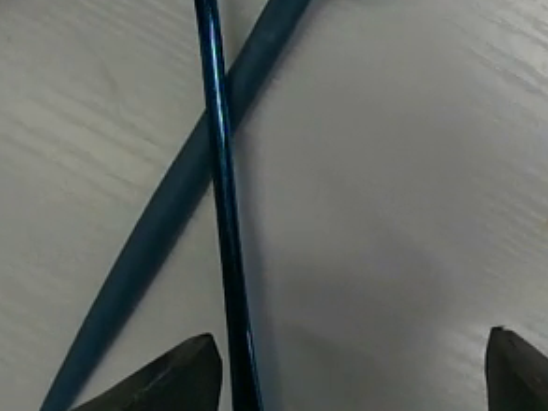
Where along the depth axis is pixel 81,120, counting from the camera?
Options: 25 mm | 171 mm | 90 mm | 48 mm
171 mm
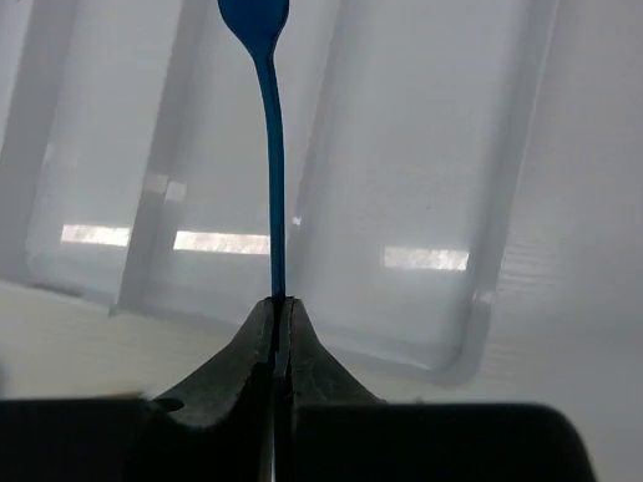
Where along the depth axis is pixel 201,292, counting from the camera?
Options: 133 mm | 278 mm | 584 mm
278 mm
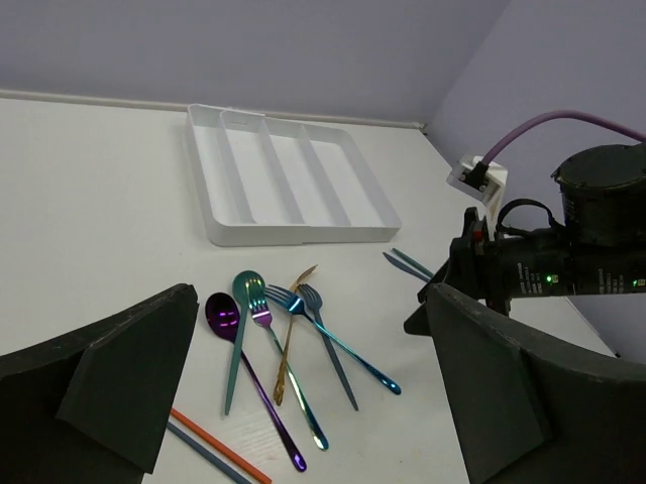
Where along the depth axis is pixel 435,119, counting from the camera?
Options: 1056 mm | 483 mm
1056 mm
